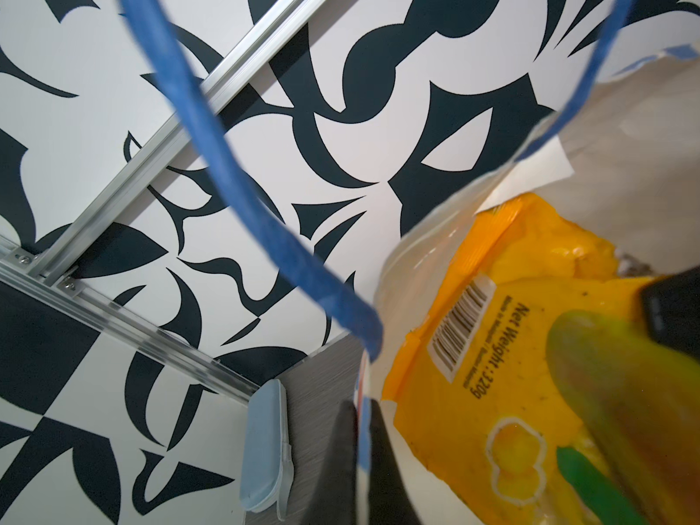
Q: Depth estimate for the point at (33, 421), please. Measure in inches. Leave out the unit.
A: 14.0
Q: depth from camera for the point at (50, 22)
Measure in inches. Leave out the unit.
A: 11.2
Q: Which object has the greater depth, the point at (316, 42) or the point at (163, 452)?
A: point at (163, 452)
Q: So how far away from us is the point at (244, 150) in this picture, in inches? Leave out the unit.
A: 14.8
Q: Along the viewing direction, how far away is the point at (119, 321), in inches? Leave out the unit.
A: 18.0
Q: Tell me how far into the scene the point at (280, 289) sits, measured from the camera. Measure in inches. Leave out the unit.
A: 19.7
Q: Estimate the real-world distance between the point at (280, 289) and the point at (119, 321). Measure in inches. Leave out the unit.
A: 9.6
Q: How far is the point at (50, 22) away from the point at (244, 150), in inches? Leave out the unit.
A: 8.0
